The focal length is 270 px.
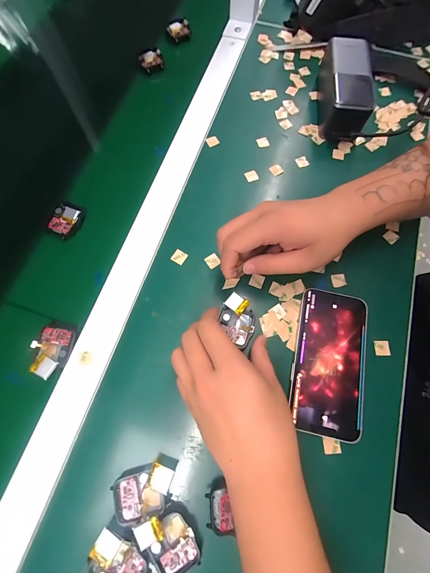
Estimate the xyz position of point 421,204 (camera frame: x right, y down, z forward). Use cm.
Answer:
(21.1, -8.3, 27.2)

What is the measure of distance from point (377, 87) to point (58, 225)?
1.649 ft

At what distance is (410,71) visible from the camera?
16.39 inches

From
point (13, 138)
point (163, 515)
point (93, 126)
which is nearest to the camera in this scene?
point (163, 515)

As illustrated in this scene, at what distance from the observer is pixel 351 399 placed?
0.258 m

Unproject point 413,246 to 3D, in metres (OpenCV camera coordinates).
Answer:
(0.239, -0.048, 0.320)

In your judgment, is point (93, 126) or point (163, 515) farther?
point (93, 126)

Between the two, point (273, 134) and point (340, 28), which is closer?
point (273, 134)

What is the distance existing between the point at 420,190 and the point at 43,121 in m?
1.115

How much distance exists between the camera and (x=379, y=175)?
26.6 centimetres

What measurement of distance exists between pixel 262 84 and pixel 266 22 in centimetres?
16.0

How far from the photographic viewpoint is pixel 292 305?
0.971 feet

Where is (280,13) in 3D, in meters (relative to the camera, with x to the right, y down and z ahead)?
(0.112, -0.464, 0.465)

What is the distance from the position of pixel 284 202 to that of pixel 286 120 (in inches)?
8.23

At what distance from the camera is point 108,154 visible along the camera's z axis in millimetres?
891

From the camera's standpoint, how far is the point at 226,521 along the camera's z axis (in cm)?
21.9

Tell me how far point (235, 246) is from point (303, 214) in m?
0.066

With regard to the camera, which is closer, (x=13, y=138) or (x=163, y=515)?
(x=163, y=515)

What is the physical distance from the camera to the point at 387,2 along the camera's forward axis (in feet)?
1.351

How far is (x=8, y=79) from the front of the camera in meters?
0.887

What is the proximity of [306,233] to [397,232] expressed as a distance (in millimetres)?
173

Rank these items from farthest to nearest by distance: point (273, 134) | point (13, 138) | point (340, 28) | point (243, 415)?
point (13, 138) > point (340, 28) > point (273, 134) > point (243, 415)

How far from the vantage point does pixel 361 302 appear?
0.958 ft
